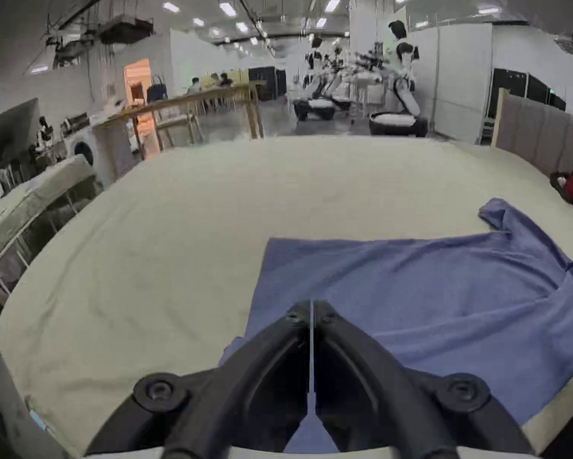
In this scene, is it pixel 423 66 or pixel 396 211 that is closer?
pixel 396 211

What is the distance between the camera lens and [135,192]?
604mm

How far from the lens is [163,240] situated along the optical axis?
1.280 feet

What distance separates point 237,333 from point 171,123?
2991 millimetres

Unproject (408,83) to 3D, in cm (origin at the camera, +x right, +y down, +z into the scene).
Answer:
(135.7, -164.6, 179.2)

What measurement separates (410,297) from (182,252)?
0.366 m

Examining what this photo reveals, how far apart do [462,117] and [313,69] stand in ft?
7.873

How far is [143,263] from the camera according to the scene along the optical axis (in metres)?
0.339

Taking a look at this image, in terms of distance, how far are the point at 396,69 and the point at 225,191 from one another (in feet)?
7.449

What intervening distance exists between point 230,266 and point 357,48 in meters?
5.977

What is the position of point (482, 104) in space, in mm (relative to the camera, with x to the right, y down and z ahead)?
(2317, -1453, 1521)

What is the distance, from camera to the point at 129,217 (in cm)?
47.6

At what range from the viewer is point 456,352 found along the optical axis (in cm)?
16.9

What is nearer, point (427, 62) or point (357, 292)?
point (357, 292)

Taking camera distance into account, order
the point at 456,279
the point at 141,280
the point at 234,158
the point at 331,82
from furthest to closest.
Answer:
the point at 331,82 → the point at 234,158 → the point at 141,280 → the point at 456,279

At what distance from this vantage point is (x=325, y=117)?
3.273m

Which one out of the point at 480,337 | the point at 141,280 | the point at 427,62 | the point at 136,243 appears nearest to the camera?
the point at 480,337

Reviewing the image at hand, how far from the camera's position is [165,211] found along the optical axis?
0.480 meters

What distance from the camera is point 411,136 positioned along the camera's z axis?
2008 millimetres

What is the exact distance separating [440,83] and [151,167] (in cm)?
357.4

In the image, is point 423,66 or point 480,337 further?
point 423,66

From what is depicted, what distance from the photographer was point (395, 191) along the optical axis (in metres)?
0.461

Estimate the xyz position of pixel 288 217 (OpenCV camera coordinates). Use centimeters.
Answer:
(0.5, -2.2, 41.3)
